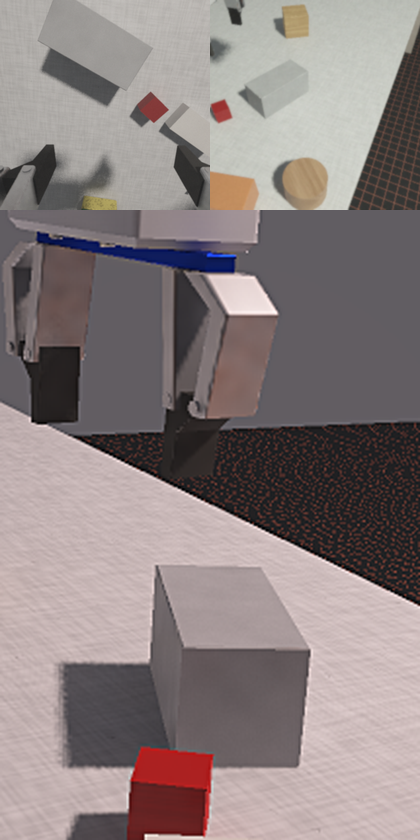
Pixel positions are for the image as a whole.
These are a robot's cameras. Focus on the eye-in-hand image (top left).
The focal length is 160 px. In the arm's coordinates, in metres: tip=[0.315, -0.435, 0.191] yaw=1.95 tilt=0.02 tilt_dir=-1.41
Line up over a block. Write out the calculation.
Block: pixel (152, 107)
Where the gripper would land: (113, 100)
Error right in the picture ≈ 0.052 m
Error up in the picture ≈ -0.001 m
Picture right, in the arm's axes = (cos(yaw), sin(yaw)) = (cos(1.95), sin(1.95)) = (-0.370, 0.929)
Picture up, in the arm's axes = (-sin(yaw), cos(yaw)) = (-0.929, -0.370)
Move = error right * picture right + error up * picture up = 0.052 * (-0.370, 0.929) + (-0.001) * (-0.929, -0.370) = (-0.018, 0.049) m
Goal = tip + move = (0.315, -0.435) + (-0.018, 0.049) = (0.297, -0.386) m
Length of the move = sqrt((-0.018)^2 + 0.049^2) = 0.052 m
Lined up before moving (within 0.02 m)? 0.052 >= 0.02, so no
